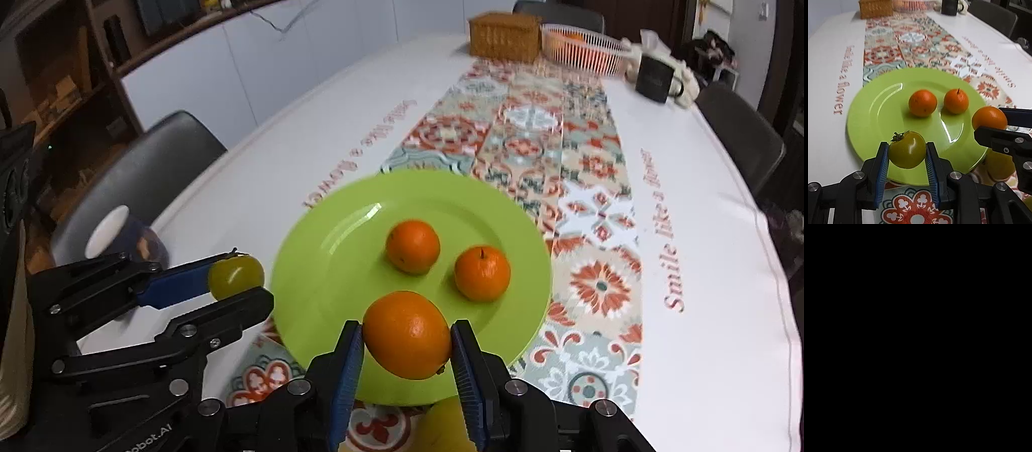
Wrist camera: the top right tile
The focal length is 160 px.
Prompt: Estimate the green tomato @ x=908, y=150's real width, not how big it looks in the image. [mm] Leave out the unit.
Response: 26

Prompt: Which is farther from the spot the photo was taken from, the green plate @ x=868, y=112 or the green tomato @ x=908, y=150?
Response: green plate

